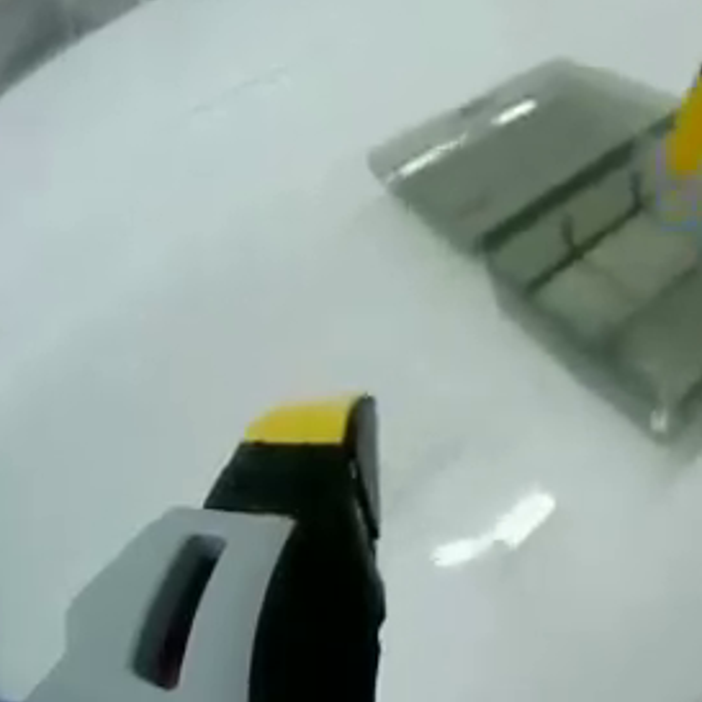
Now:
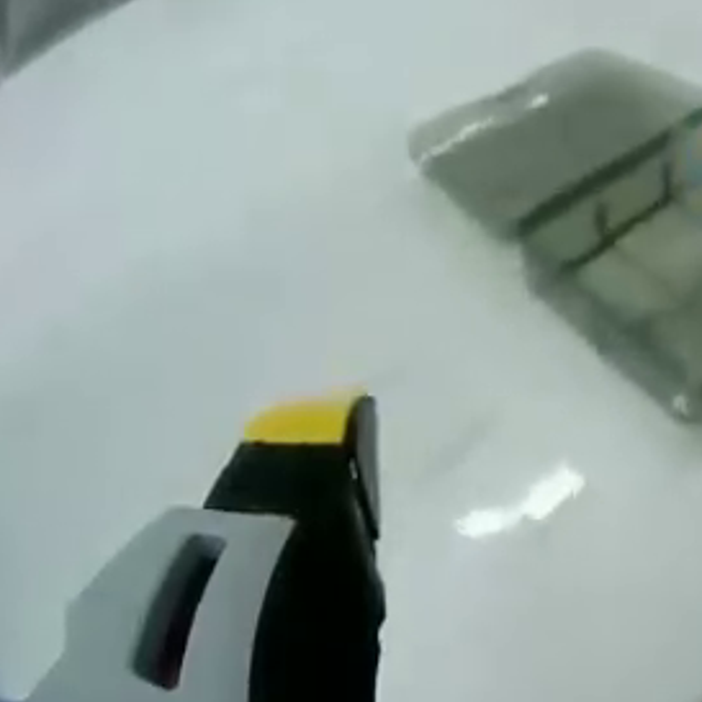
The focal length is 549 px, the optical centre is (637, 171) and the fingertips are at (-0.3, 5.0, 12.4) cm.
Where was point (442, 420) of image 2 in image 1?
[413, 444]
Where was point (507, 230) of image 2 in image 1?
[474, 246]
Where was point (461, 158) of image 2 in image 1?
[430, 176]
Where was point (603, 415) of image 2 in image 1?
[574, 433]
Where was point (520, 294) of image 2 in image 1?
[489, 312]
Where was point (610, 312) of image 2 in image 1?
[571, 331]
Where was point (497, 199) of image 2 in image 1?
[464, 215]
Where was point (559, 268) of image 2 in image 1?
[526, 285]
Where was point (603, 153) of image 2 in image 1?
[568, 164]
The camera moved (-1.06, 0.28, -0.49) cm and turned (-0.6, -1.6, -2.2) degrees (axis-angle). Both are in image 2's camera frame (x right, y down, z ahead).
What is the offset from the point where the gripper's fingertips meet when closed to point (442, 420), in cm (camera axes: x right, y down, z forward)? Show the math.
Match in image 1: (413, 444)
Lens distortion: too large to triangulate
Depth by eye ≈ 21.4 cm
Right of the camera ≈ -8.6 cm
Down from the camera ≈ 11.0 cm
From the fingertips = (right, down, depth) - fingertips = (-8.6, 11.0, 21.4) - (-0.3, 5.0, 12.4) = (-8.3, 6.0, 9.0) cm
Would closing now pinch that exact spot? no
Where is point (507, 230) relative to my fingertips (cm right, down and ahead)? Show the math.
Match in image 1: (474, 246)
Lens distortion: too large to triangulate
Depth by eye ≈ 25.2 cm
Right of the camera ≈ -6.1 cm
Down from the camera ≈ 2.8 cm
From the fingertips = (right, down, depth) - fingertips = (-6.1, 2.8, 25.2) - (-0.3, 5.0, 12.4) = (-5.8, -2.2, 12.8) cm
Would closing now pinch that exact spot? no
